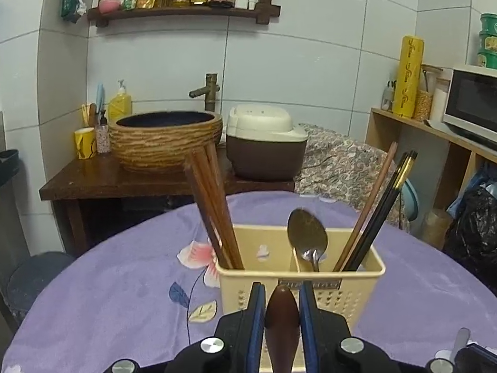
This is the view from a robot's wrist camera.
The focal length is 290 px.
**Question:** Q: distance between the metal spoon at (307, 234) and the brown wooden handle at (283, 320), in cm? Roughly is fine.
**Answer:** The 3D distance between the metal spoon at (307, 234) and the brown wooden handle at (283, 320) comes to 17 cm.

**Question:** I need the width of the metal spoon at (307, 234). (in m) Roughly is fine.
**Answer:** Measured across, the metal spoon at (307, 234) comes to 0.04 m.

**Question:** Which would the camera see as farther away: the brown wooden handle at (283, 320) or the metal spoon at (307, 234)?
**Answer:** Of the brown wooden handle at (283, 320) and the metal spoon at (307, 234), the one sitting further away is the metal spoon.

